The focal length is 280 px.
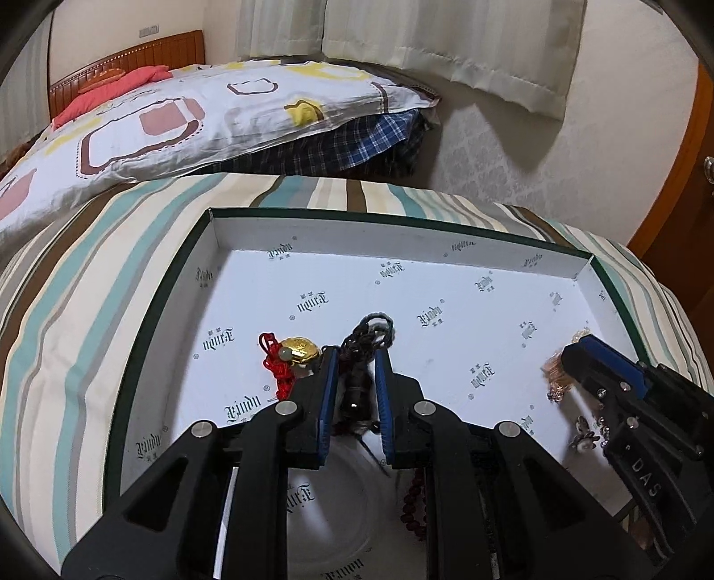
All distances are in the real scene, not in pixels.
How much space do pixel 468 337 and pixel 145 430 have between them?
18.4 centimetres

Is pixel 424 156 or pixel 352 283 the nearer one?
pixel 352 283

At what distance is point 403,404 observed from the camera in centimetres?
7.9

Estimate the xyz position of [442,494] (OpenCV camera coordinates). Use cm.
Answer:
(1.8, 4.4, 4.4)

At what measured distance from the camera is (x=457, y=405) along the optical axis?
5.09 inches

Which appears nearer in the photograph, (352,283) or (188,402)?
(188,402)

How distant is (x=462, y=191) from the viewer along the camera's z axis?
0.828 metres

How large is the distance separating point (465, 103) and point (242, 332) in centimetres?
84.7

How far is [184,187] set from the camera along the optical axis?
248mm

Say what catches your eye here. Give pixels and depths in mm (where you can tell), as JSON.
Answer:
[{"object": "dark braided cord ornament", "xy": [365, 343]}, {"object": "shallow white cardboard box lid", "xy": [446, 285], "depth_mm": 185}, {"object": "red knotted cord", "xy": [280, 368]}, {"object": "striped cloth", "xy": [89, 290]}]

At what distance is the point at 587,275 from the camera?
0.648ft

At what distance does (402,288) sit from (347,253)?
0.045 meters

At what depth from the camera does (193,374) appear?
121mm

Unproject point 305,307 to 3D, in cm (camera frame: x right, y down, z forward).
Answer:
(-3.0, 1.1, 15.9)

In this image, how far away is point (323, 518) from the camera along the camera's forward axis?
86 mm

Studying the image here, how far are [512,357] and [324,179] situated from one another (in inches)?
10.59

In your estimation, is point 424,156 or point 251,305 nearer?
point 251,305

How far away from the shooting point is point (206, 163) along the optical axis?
37.9 centimetres
